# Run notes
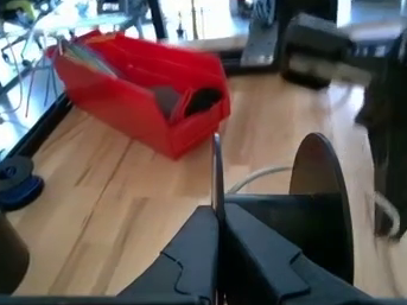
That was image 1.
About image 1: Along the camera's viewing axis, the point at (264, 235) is 8.3 cm out.
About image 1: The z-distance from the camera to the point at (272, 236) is 8.3 cm.
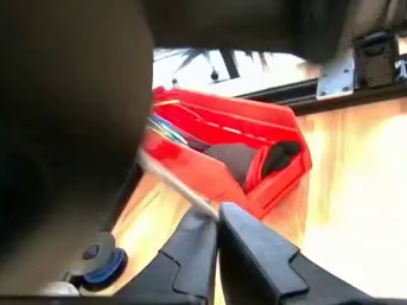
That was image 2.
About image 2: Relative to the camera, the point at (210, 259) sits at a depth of 7.3 cm.
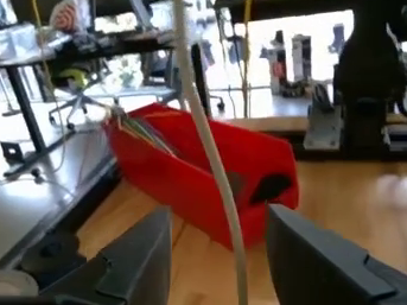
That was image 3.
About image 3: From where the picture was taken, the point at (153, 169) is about 51.8 cm away.
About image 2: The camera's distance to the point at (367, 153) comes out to 40.3 cm.
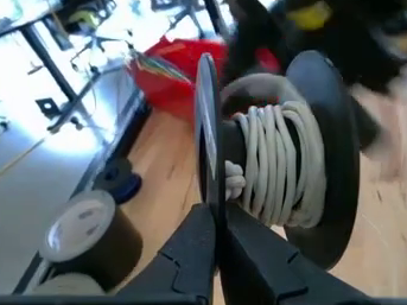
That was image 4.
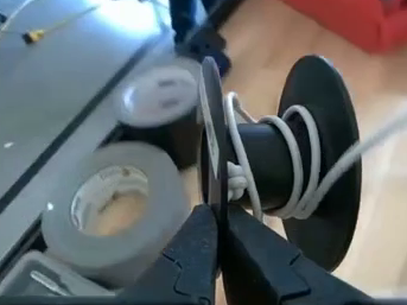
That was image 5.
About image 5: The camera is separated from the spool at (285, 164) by 13.0 cm.
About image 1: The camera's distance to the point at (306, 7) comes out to 55.9 cm.
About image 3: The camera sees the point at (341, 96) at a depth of 55.7 cm.
